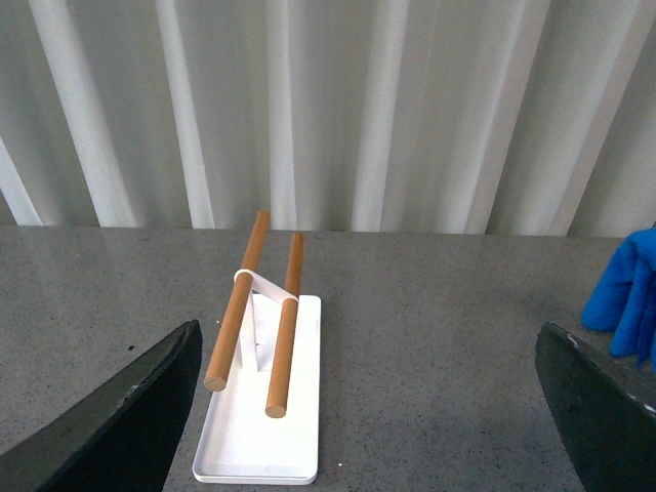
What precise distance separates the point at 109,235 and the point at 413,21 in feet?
1.907

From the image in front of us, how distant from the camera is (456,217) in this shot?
2.394 feet

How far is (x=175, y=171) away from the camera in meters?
0.699

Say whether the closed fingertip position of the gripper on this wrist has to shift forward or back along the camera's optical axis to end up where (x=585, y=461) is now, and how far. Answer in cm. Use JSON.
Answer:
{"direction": "back", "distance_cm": 1.8}

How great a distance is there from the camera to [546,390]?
95 mm

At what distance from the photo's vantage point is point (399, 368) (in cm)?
46.2

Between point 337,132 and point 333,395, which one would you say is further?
point 337,132

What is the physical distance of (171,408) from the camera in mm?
84

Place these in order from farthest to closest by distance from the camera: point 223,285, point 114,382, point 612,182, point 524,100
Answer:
point 612,182
point 524,100
point 223,285
point 114,382

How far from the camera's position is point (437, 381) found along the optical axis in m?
0.447

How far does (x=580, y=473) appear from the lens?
0.085 meters

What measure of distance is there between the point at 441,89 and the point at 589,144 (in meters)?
0.257

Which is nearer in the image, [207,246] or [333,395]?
[333,395]

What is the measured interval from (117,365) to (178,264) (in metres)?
0.201

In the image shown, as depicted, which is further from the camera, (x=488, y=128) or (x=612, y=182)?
(x=612, y=182)

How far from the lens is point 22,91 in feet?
2.030

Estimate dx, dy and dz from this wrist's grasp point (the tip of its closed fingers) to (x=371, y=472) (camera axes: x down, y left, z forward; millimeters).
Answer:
(172, -30, 256)

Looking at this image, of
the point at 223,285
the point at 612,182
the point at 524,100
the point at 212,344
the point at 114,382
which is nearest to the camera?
the point at 114,382

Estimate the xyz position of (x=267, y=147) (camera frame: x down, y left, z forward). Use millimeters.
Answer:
(-169, 97, 661)

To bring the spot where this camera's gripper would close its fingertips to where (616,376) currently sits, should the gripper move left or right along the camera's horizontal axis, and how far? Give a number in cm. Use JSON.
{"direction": "right", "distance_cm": 4.7}

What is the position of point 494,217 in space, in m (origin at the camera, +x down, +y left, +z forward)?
(-0.064, -0.315, 0.768)

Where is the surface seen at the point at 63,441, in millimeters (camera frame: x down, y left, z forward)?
(29, 40, 62)

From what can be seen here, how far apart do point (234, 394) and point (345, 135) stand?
42.8 cm

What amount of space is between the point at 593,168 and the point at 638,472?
0.789 m

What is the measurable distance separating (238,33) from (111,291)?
0.404 metres

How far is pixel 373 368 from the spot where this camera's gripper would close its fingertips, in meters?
0.378

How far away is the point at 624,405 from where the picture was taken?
0.073 m
